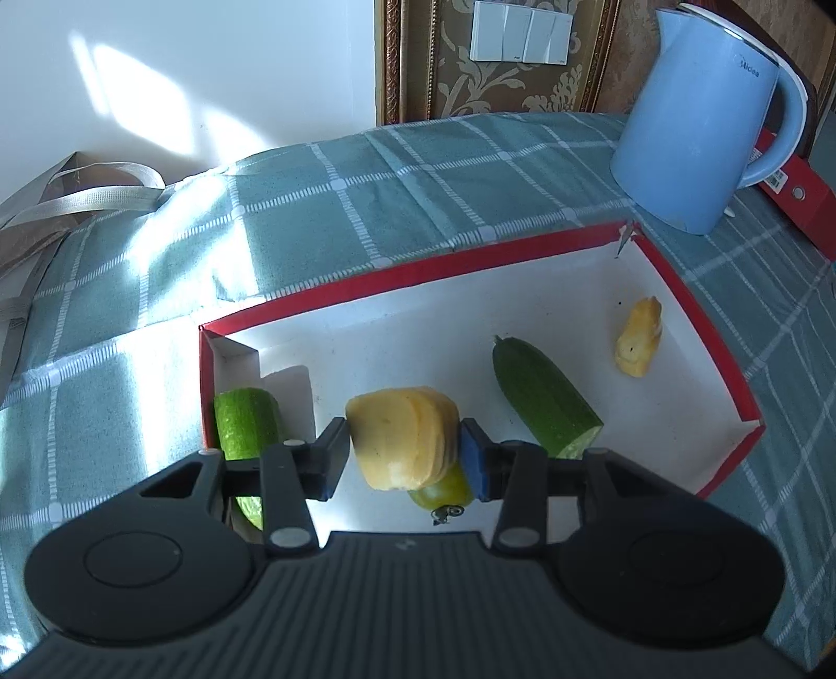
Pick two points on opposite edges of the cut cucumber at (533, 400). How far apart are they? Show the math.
Physical size ≈ 3.2 cm
Edge pixels: (517, 414), (565, 375)
Apparent size = √((565 − 517)² + (414 − 375)²) = 62 px
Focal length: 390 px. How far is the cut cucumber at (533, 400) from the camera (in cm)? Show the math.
Depth = focal length × physical size / apparent size = 390 × 3.2 / 62 = 20.1 cm
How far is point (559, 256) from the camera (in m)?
0.26
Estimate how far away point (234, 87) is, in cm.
40.5
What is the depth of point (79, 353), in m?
0.21
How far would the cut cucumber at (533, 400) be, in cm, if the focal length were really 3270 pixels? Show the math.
Depth = focal length × physical size / apparent size = 3270 × 3.2 / 62 = 168.8 cm
